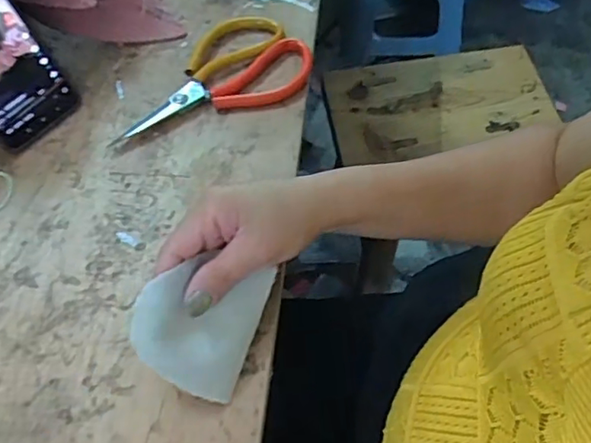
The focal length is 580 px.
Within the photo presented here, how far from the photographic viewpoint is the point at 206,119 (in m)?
0.510

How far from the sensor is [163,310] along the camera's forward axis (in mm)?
363

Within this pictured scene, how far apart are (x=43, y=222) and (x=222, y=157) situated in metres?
0.147

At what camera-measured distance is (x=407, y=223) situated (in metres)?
0.430

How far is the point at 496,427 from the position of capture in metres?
0.286

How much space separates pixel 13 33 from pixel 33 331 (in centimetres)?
23.2

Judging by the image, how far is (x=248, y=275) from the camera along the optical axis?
0.384 m

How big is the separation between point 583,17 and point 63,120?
1.515m

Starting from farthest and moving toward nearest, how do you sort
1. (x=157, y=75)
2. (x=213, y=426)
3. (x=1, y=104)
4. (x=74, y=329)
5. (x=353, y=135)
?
(x=353, y=135)
(x=157, y=75)
(x=1, y=104)
(x=74, y=329)
(x=213, y=426)

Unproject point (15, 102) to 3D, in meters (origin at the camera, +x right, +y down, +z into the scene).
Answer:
(-0.226, -0.097, 0.486)

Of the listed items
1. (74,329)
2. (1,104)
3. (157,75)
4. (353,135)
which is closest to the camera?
(74,329)

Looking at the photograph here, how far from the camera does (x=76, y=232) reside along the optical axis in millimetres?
457

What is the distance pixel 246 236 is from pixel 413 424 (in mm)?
160

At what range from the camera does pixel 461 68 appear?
2.951 ft

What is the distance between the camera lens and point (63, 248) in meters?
0.449

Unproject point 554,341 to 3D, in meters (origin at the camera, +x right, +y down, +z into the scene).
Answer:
(0.113, 0.052, 0.250)

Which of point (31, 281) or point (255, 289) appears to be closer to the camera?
point (255, 289)

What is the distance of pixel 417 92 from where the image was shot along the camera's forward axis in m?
0.875

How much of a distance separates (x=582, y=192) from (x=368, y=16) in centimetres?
120.5

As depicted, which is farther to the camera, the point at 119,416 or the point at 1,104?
the point at 1,104

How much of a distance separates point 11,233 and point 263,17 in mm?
300

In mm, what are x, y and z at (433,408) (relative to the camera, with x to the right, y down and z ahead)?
(86, 116, 358)
